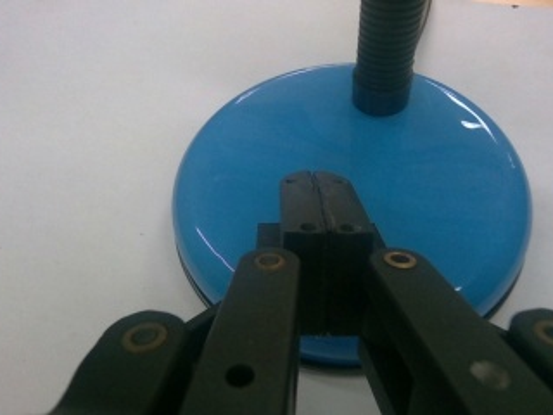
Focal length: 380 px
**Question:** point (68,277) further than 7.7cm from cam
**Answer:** yep

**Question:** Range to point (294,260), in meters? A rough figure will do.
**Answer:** About 0.07m.

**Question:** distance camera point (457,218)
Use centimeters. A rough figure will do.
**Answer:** 13cm, roughly.

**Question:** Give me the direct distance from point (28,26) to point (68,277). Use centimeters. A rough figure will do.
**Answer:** Around 24cm, point to point.

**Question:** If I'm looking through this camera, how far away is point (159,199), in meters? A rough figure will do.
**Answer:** It's about 0.18m away.

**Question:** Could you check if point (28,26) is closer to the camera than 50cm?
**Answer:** yep

